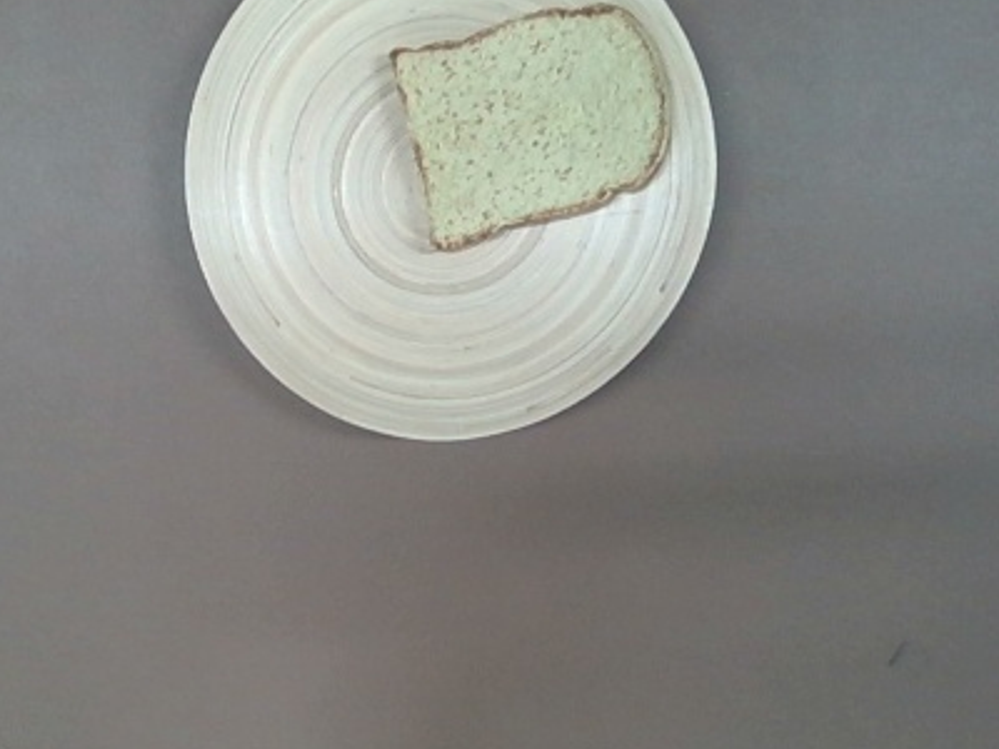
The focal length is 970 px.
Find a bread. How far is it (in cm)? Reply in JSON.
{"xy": [535, 116], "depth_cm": 54.7}
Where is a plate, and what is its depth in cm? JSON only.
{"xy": [413, 340], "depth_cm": 59.9}
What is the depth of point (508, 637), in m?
0.653
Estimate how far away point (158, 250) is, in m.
0.613
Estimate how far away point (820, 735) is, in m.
0.656
